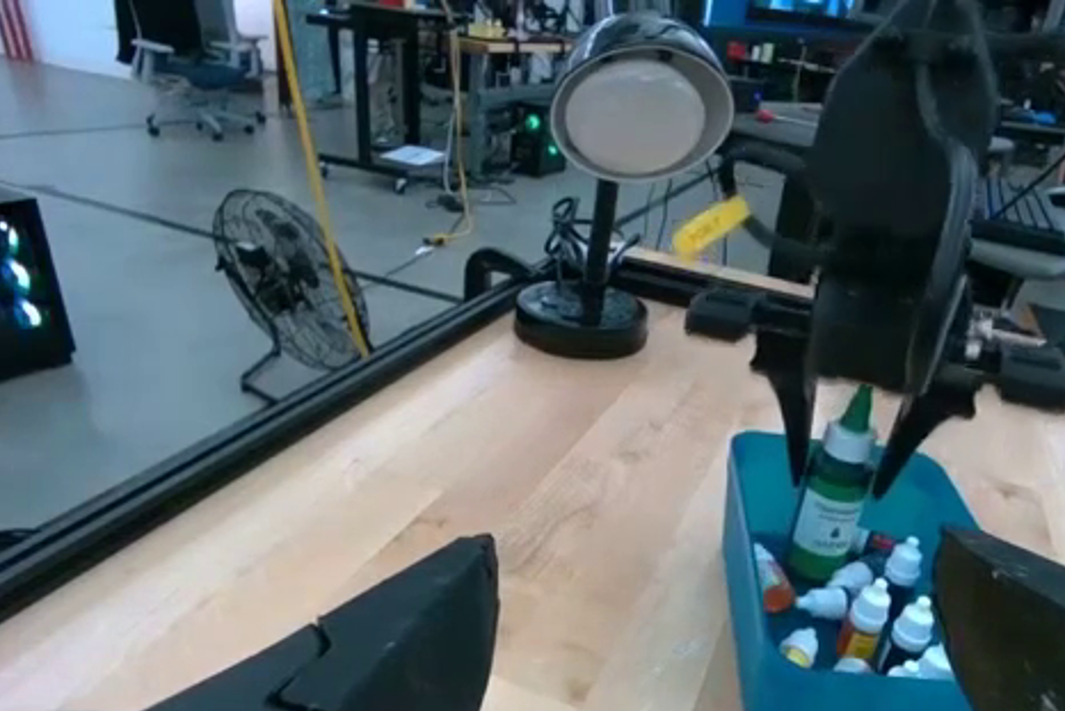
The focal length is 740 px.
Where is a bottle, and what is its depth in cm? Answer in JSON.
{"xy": [835, 490], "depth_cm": 38.9}
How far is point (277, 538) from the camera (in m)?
0.408
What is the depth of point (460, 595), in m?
0.087
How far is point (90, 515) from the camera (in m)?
0.387
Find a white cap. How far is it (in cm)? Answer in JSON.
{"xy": [913, 629], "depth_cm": 34.4}
